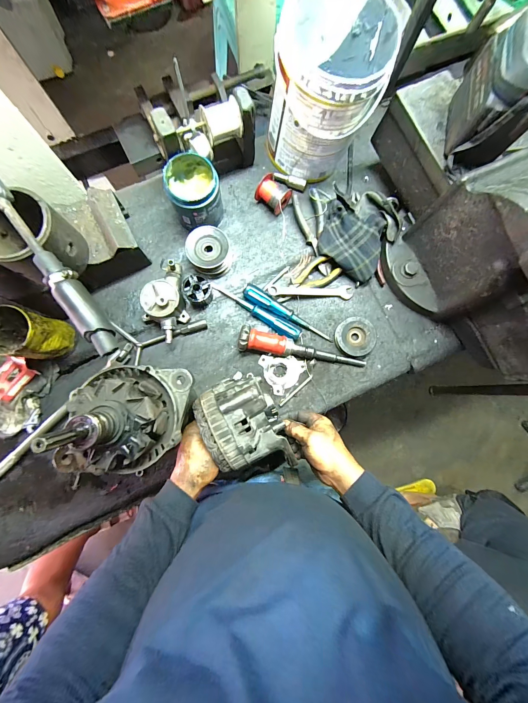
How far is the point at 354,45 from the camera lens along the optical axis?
0.456m

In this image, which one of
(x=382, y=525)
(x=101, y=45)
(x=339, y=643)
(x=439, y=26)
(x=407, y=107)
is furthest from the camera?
(x=101, y=45)

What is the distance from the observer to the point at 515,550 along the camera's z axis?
756mm

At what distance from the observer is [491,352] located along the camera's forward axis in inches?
19.10

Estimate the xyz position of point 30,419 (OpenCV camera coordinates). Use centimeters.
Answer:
(-41.8, 12.1, 48.6)

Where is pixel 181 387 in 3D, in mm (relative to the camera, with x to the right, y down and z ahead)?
(-113, 50, 373)

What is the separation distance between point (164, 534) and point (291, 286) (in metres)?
0.450

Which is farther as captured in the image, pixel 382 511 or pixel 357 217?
pixel 357 217

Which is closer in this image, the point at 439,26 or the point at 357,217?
the point at 357,217

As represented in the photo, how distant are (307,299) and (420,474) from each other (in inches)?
49.26

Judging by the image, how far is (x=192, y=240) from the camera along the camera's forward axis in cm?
50.4

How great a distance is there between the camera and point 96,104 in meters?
1.682

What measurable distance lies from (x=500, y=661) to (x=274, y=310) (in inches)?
19.59

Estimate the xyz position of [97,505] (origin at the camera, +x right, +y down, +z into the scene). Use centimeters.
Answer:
(-30.2, 27.9, 49.3)

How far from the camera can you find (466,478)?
4.366ft

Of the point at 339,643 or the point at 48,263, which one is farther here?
the point at 48,263

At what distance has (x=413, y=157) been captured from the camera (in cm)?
46.4

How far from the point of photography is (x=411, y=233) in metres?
0.507

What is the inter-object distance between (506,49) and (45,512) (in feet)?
3.139

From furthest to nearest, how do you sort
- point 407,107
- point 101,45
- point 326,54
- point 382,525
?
point 101,45 > point 326,54 > point 407,107 > point 382,525

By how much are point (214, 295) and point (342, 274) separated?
0.852ft

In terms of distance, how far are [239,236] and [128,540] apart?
1.752 ft

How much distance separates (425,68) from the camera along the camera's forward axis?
0.590m
